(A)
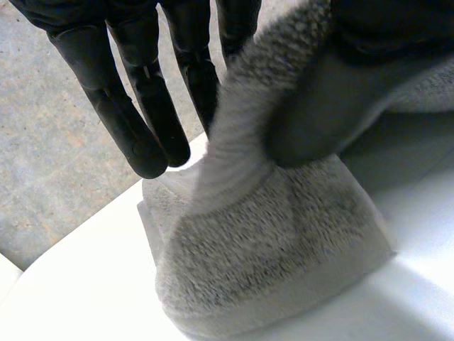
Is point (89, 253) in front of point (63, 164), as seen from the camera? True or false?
true

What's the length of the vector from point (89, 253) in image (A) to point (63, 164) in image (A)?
249 millimetres

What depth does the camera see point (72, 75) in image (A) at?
558 millimetres

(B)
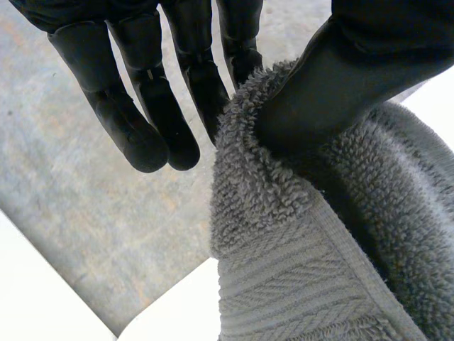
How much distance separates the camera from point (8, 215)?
532 millimetres

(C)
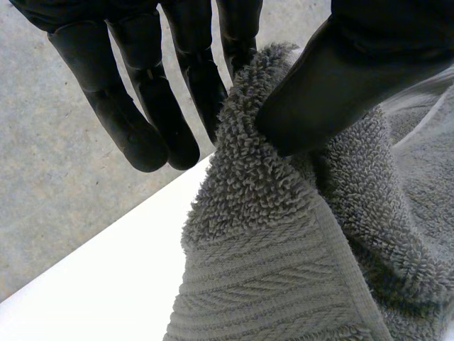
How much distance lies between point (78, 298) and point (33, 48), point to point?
514 millimetres

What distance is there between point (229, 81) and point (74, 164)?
453 millimetres

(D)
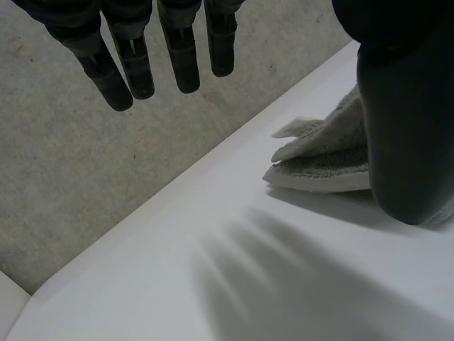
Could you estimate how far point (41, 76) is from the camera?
568 millimetres

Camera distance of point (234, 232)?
313 millimetres

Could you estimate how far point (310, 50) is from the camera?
775 millimetres

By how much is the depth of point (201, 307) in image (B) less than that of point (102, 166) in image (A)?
153 millimetres

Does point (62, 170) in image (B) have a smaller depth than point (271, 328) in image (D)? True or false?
false

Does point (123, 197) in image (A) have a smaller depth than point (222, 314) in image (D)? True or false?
false

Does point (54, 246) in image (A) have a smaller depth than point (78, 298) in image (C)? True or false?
false

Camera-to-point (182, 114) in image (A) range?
646 millimetres

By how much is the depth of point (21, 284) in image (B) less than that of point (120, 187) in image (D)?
160 millimetres

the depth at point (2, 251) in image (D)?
581 millimetres

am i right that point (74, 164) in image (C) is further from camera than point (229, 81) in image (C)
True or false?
false

